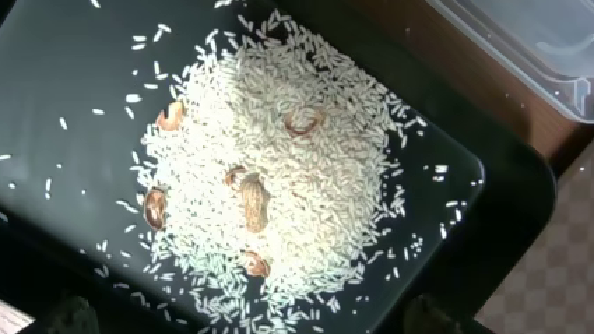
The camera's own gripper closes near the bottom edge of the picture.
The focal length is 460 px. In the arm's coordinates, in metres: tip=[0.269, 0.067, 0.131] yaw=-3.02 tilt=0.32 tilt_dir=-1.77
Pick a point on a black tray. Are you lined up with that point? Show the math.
Black tray: at (56, 38)
Spot straight below the gripper: (218, 185)
Offset right in the image: about -0.076 m
Offset up in the image: about 0.072 m
Image right, in the arm's axes = (cos(yaw), sin(yaw)) = (cos(-3.02), sin(-3.02)) = (-0.993, -0.121)
Image up, in the arm's axes = (-sin(yaw), cos(yaw)) = (0.121, -0.993)
Move = offset right * image right + offset up * image up = -0.076 * (-0.993, -0.121) + 0.072 * (0.121, -0.993) = (0.084, -0.062) m
Target = tip + move = (0.269, 0.067) + (0.084, -0.062) = (0.353, 0.005) m
Distance to move = sqrt(0.084^2 + (-0.062)^2) = 0.104 m
Lined up (within 0.02 m)? 0.104 >= 0.02, so no
